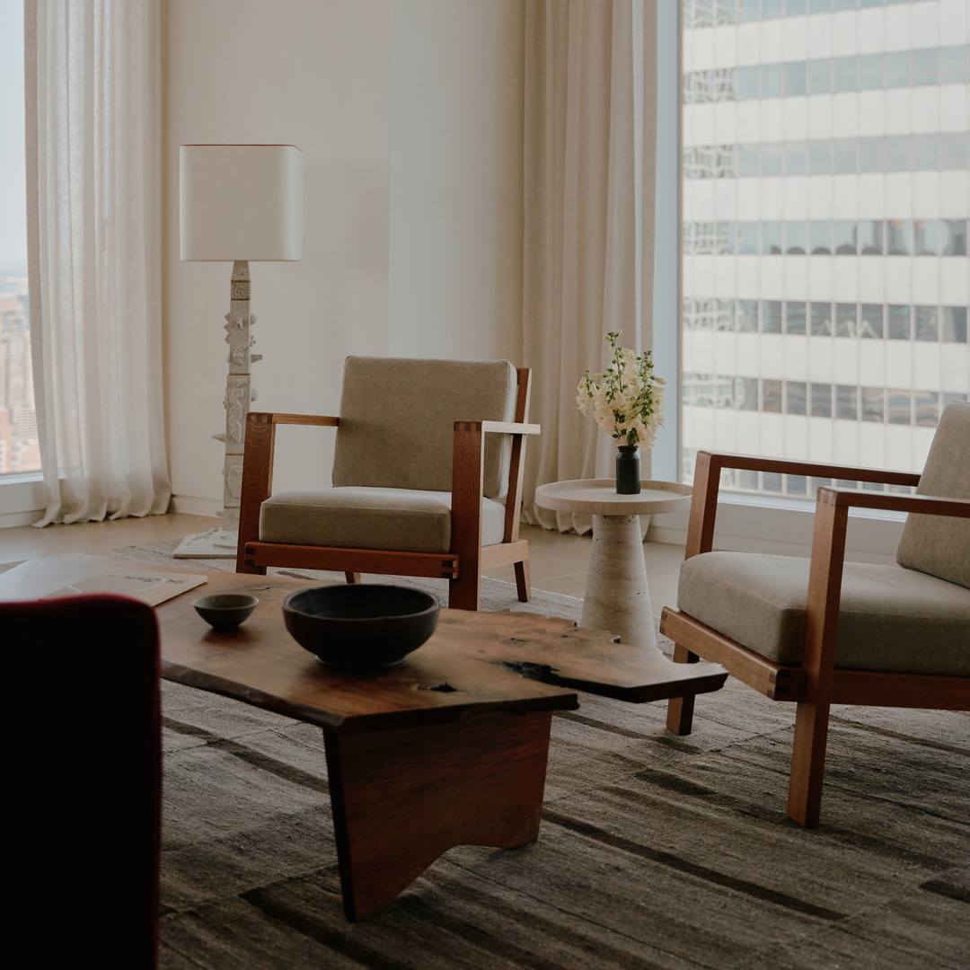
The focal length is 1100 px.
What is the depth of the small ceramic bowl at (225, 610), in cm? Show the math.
Edges: (192, 604), (258, 601)
True span: about 10.4 cm
Span in pixels = sqrt((258 - 192)^2 + (604 - 601)^2) = 66 px
Distance from the camera = focal length * true span / span in pixels = 1100 * 10.4 / 66 = 173.3 cm
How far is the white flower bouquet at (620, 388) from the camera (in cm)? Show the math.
Edges: (619, 330), (619, 447)
True span: about 31.5 cm
Span in pixels = 447 - 330 = 117 px
Distance from the camera = focal length * true span / span in pixels = 1100 * 31.5 / 117 = 296.2 cm
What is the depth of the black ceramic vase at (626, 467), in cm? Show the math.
Edges: (627, 445), (627, 495)
True span: about 13.3 cm
Span in pixels = 495 - 445 = 50 px
Distance from the camera = focal length * true span / span in pixels = 1100 * 13.3 / 50 = 292.6 cm
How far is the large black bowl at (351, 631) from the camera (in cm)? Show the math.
Edges: (284, 623), (437, 623)
True span: about 20.7 cm
Span in pixels = 437 - 284 = 153 px
Distance from the camera = focal length * true span / span in pixels = 1100 * 20.7 / 153 = 148.8 cm
